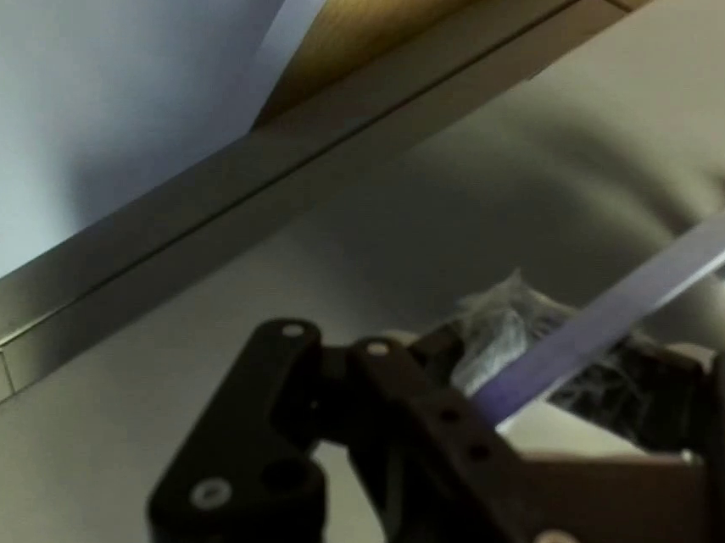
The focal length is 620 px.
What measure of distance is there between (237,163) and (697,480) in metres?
0.28

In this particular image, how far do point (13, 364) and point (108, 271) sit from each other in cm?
5.6

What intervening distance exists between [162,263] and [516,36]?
0.22 metres

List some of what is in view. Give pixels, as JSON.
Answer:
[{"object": "silver bar handle", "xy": [631, 304]}]

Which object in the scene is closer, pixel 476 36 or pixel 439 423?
pixel 439 423

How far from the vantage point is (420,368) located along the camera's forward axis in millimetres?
115

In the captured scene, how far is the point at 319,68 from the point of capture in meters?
0.33

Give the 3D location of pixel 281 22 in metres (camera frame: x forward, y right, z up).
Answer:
(0.312, -0.040, 0.125)

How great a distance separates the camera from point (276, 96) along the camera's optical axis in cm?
32.7

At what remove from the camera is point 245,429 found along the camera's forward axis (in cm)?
9.6

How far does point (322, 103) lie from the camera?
0.33 m

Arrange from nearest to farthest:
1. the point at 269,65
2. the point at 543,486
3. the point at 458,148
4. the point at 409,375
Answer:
1. the point at 543,486
2. the point at 409,375
3. the point at 458,148
4. the point at 269,65

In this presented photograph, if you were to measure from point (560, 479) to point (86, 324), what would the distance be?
25.3cm

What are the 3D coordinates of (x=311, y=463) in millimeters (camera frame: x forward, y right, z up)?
(93, -7, -28)

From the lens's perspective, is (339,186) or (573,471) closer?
(573,471)

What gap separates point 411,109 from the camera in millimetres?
316

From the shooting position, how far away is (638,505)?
8.5cm

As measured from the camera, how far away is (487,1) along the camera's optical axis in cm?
34.6
